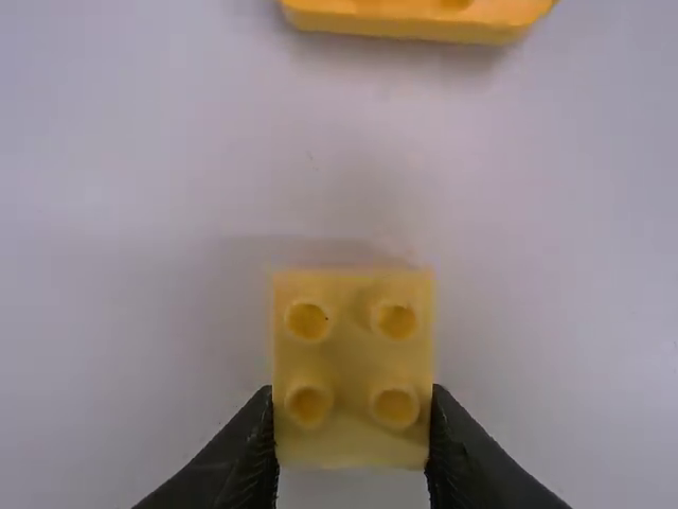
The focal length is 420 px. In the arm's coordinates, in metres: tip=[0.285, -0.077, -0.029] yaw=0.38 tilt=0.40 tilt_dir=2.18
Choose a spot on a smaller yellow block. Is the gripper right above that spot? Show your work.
Smaller yellow block: at (352, 366)
Spot straight below the gripper: (350, 408)
Gap right in the image ≈ 0.002 m
Gap up in the image ≈ 0.014 m
Image right, in the arm's axes = (cos(yaw), sin(yaw)) = (cos(0.38), sin(0.38)) = (0.929, 0.371)
Image up, in the arm's axes = (-sin(yaw), cos(yaw)) = (-0.371, 0.929)
Move = gap right · image right + gap up · image up = 0.002 · (0.929, 0.371) + 0.014 · (-0.371, 0.929) = (-0.003, 0.014) m
Target = tip + move = (0.285, -0.077) + (-0.003, 0.014) = (0.282, -0.063) m
Distance to move = √((-0.003)² + 0.014²) = 0.014 m
Lined up (within 0.02 m)? 0.014 < 0.02, so yes
